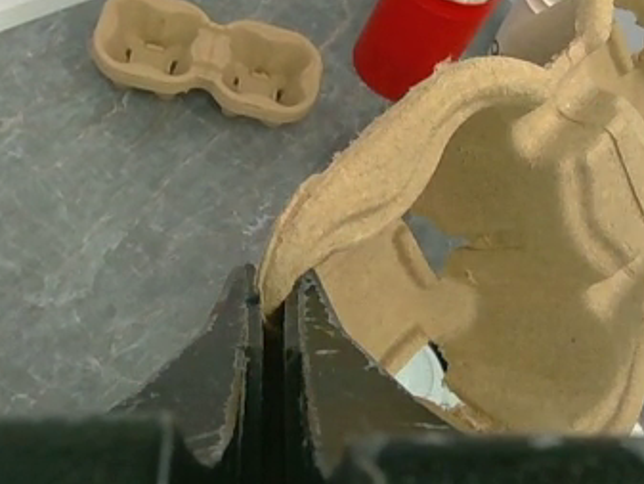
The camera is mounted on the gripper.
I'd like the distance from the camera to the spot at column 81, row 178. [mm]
about 659 millimetres
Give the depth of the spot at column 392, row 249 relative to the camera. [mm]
about 190 millimetres
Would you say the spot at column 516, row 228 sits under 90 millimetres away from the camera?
no
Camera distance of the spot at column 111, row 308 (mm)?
about 617 millimetres
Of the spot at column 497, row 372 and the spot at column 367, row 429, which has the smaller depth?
the spot at column 367, row 429
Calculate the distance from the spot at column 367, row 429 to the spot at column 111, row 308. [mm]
about 570 millimetres
